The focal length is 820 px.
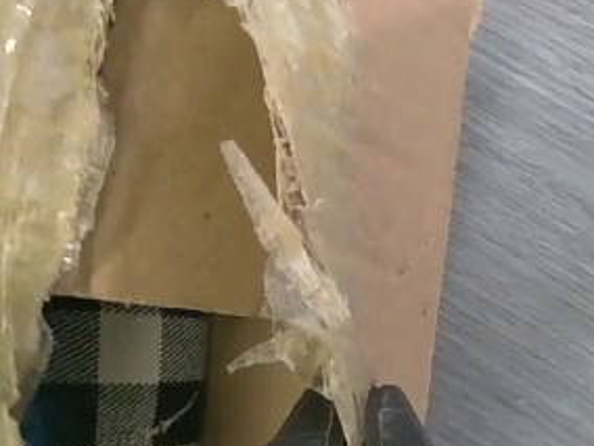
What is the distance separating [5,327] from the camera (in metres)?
0.111

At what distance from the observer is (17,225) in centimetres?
11.0

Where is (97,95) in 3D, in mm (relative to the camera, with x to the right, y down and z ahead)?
(-26, -17, 113)

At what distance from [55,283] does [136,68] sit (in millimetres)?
32

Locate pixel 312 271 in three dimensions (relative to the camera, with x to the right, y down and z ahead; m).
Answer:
(0.002, 0.006, 0.103)

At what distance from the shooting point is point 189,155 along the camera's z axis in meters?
0.127

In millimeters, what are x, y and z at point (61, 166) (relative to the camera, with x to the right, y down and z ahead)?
(-31, -7, 112)

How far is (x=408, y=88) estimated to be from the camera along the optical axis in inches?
6.09

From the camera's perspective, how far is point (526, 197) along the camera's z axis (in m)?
0.259

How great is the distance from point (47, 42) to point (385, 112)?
6.2 cm

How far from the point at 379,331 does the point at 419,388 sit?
0.071 feet

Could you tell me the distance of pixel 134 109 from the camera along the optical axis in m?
0.120

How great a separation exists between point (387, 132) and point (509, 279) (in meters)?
0.121

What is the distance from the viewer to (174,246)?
128 millimetres

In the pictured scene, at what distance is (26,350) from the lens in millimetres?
113

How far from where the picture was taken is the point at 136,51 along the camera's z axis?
0.387 ft

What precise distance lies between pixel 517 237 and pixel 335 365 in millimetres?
168

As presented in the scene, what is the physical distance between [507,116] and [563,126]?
0.060 feet
